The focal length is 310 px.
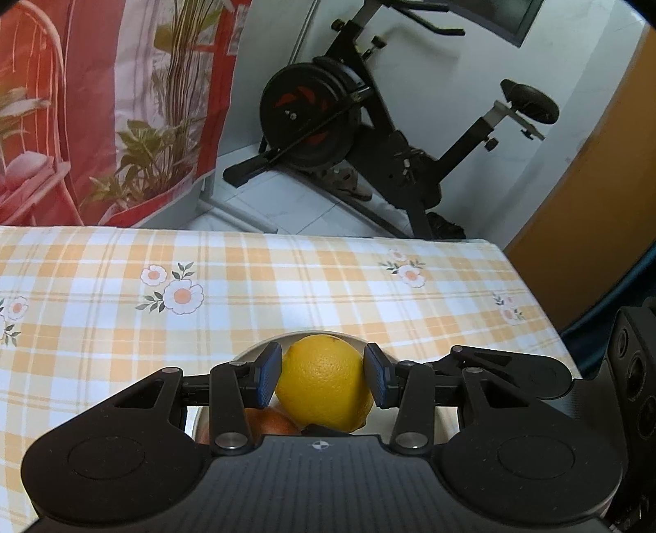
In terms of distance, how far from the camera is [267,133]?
1235 mm

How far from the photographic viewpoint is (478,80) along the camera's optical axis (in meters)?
0.915

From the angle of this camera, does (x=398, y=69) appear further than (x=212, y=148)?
Yes

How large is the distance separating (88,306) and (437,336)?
1.178ft

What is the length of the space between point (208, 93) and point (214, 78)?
0.136 feet

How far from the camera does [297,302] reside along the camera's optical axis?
299 mm

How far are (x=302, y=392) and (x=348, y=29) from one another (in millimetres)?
1170

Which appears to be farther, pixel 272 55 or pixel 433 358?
pixel 272 55

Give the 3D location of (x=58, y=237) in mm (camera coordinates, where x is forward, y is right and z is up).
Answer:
(250, -296, 46)

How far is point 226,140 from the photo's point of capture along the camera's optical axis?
4.102 feet

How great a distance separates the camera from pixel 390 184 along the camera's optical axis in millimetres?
1126

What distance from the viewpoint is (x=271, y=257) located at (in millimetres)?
329

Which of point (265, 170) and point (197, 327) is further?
point (265, 170)

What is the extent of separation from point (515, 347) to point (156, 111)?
2.566ft

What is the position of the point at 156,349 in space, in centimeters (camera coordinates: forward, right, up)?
(22.1, -13.4, -5.8)

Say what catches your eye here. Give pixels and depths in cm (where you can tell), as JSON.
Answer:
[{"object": "yellow lemon", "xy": [323, 381], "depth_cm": 14.7}, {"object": "orange door", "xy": [594, 184]}, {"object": "black exercise bike", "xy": [369, 122], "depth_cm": 106.2}, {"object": "orange-and-white checked cloth", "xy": [286, 279], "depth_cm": 31.4}]

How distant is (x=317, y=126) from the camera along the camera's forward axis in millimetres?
1094

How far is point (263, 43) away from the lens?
0.988 m
